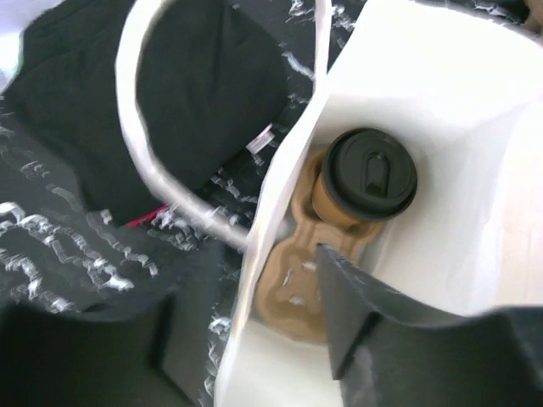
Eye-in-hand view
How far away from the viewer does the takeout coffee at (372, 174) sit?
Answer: I'd estimate 28.5 centimetres.
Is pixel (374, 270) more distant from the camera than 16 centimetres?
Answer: yes
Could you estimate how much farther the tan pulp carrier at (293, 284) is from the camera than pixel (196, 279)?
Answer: Just about 29.8 centimetres.
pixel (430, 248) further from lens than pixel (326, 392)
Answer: yes
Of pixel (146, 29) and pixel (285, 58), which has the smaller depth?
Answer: It's pixel (146, 29).
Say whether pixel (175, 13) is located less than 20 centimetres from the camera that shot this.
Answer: no
